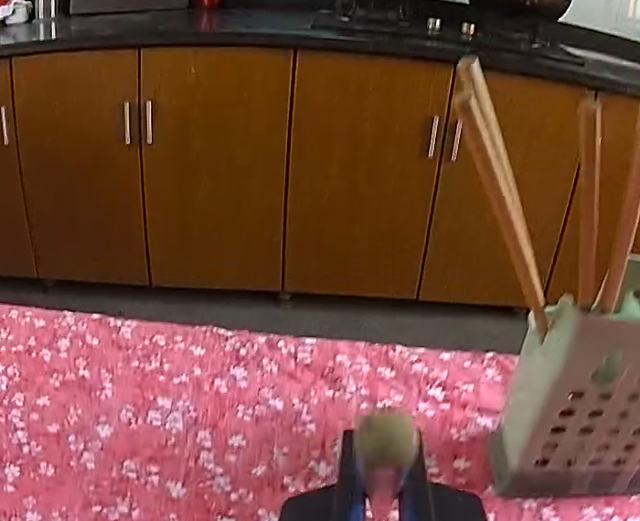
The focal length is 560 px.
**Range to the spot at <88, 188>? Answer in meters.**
I'd say 1.37 meters.

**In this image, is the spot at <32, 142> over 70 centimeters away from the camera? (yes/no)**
yes

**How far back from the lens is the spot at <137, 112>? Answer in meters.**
It's roughly 1.28 meters from the lens.

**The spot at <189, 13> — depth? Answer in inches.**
It's roughly 59 inches from the lens.

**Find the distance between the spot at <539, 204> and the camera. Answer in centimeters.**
Depth: 137 centimeters.

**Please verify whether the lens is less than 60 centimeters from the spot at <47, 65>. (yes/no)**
no

